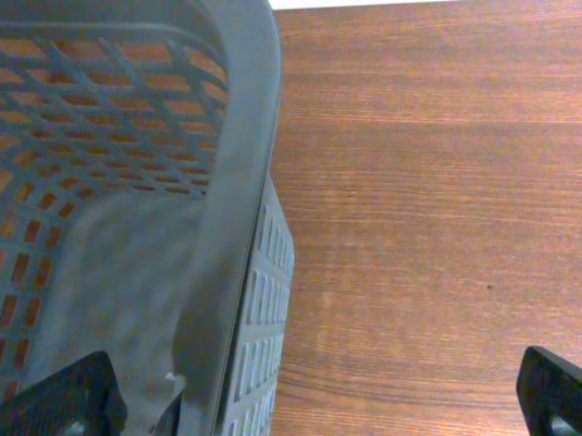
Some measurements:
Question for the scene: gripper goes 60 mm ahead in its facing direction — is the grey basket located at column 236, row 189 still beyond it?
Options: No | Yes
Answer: No
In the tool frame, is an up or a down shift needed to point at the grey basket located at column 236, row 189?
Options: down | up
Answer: up
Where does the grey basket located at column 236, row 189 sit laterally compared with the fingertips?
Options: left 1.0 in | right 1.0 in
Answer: left 1.0 in
